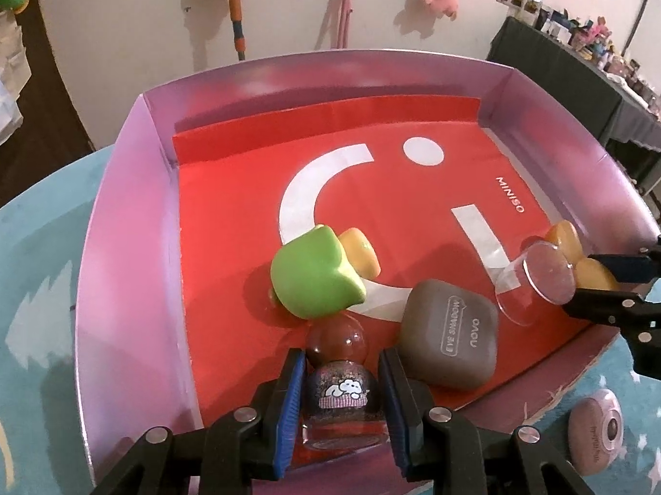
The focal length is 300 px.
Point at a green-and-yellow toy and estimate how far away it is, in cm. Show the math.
Position in the image: (317, 273)
Opposite edges: (273, 289), (373, 251)
Size in the image = sqrt((373 - 273)^2 + (289 - 251)^2) = 107 px
Physical size: about 4.6 cm
Depth = focal length * physical size / size in the image = 300 * 4.6 / 107 = 12.9 cm
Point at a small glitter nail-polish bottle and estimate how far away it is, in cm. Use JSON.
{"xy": [342, 392], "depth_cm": 9.5}
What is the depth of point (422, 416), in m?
0.076
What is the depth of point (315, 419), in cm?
9.2
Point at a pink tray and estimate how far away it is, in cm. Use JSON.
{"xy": [116, 244], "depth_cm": 9.8}
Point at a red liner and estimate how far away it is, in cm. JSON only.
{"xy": [227, 225], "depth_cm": 16.5}
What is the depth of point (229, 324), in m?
0.139
